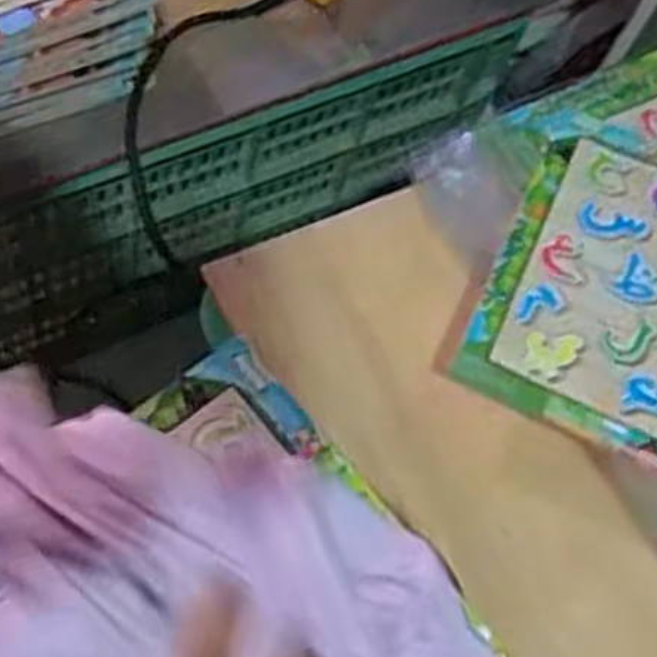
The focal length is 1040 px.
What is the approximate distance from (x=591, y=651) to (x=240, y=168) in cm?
42.3

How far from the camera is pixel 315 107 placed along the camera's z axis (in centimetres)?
78.0

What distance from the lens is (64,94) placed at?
670 millimetres

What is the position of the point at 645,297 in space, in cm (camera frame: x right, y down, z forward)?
(18.0, -1.9, 63.4)

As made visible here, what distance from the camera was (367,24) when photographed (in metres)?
0.757

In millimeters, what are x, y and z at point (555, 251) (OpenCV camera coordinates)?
(131, -46, 638)

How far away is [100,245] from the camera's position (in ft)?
2.601

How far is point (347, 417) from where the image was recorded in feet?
2.163

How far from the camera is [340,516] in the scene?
0.428 m

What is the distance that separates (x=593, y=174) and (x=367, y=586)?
34.9 cm

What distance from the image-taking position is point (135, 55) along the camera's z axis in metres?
0.667

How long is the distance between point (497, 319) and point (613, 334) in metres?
0.066

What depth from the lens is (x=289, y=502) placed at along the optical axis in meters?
0.419

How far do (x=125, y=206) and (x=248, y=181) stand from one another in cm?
11.6

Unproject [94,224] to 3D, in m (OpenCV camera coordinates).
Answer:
(-0.178, -0.079, 0.765)

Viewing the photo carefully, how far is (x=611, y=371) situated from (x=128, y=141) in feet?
1.132

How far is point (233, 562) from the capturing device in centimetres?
39.6
